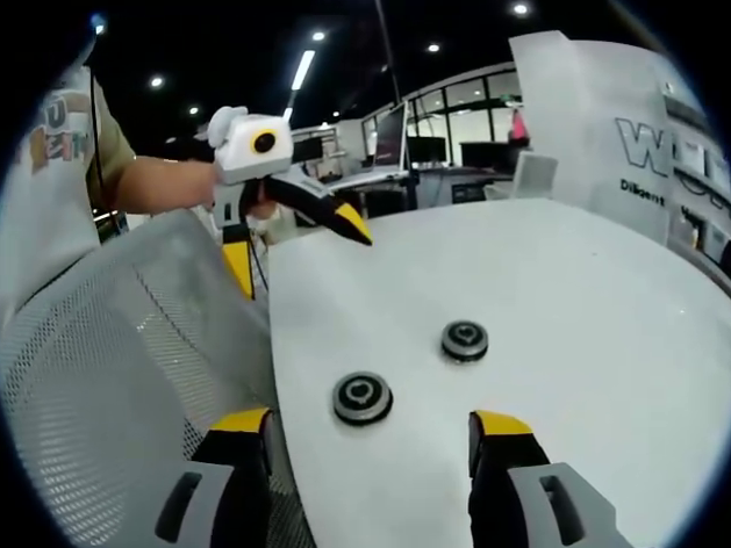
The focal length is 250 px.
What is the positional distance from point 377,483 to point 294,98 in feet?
15.533

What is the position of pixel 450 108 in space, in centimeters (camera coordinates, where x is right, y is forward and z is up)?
(137.2, 323.6, 278.8)

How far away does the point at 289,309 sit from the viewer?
1.001 ft

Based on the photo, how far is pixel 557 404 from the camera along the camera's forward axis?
128 mm

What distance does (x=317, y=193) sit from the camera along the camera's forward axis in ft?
0.774

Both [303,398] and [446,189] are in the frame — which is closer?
[303,398]

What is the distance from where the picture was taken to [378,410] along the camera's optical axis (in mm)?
146

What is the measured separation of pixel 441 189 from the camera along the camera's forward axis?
2.061m

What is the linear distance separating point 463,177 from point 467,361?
2165 millimetres

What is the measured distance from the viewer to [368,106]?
161.24 inches

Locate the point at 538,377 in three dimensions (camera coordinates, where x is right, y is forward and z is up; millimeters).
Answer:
(147, 156, -85)

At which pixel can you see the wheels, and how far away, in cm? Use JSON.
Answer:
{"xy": [362, 397], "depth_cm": 15.3}

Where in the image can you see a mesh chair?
[123,369]

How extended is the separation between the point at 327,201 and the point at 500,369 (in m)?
0.222

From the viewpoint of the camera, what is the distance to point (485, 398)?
15.4cm

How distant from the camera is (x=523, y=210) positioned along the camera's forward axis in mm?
663

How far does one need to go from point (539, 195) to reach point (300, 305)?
188.3 centimetres

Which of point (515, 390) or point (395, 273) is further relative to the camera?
point (395, 273)

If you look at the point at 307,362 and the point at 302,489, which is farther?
the point at 307,362
